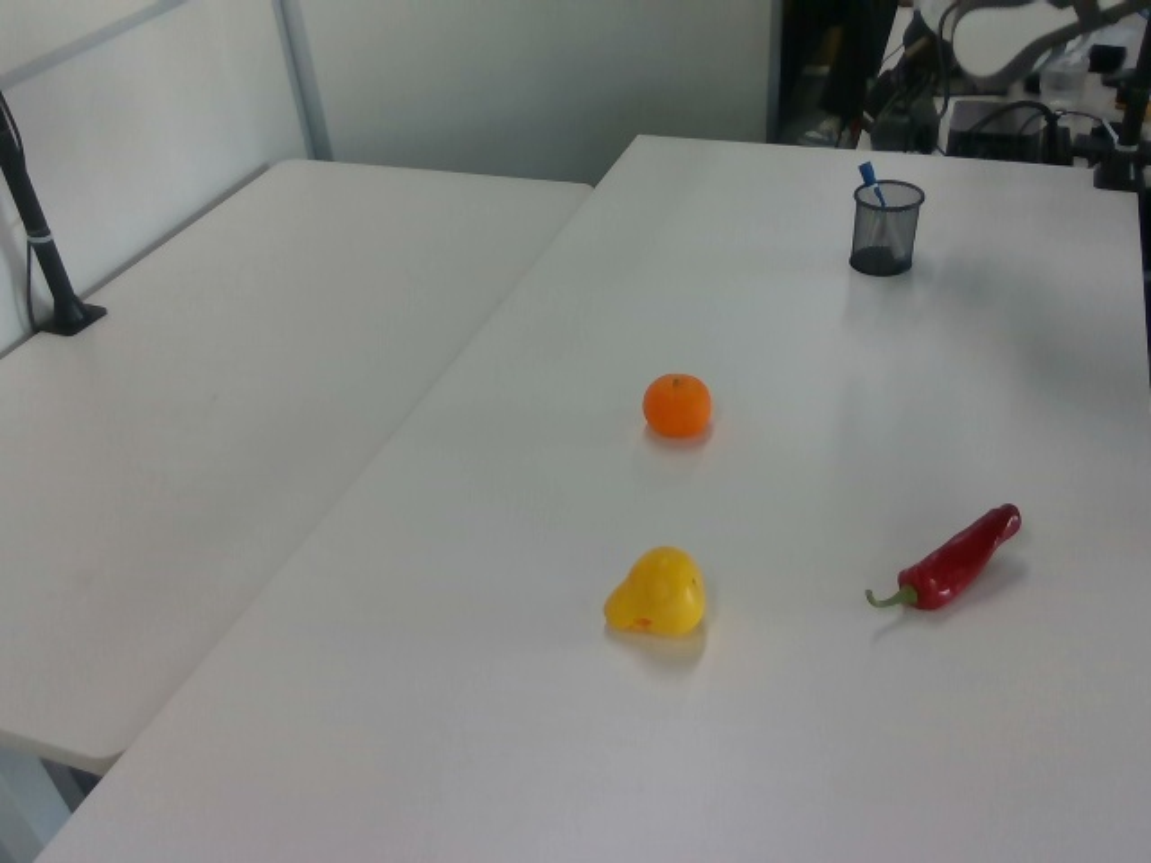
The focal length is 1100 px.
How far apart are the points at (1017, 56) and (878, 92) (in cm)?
25.0
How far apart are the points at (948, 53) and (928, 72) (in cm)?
3.7
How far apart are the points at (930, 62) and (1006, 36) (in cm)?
20.9
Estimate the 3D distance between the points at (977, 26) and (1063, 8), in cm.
8.7
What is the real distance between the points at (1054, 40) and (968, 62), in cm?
8.8
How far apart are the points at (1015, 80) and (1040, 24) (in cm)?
6.4
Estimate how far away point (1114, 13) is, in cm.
99.1
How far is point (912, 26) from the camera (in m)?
1.273
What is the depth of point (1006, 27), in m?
1.064
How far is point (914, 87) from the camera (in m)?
1.320
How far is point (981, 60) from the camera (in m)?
1.093
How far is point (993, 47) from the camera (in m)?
1.079
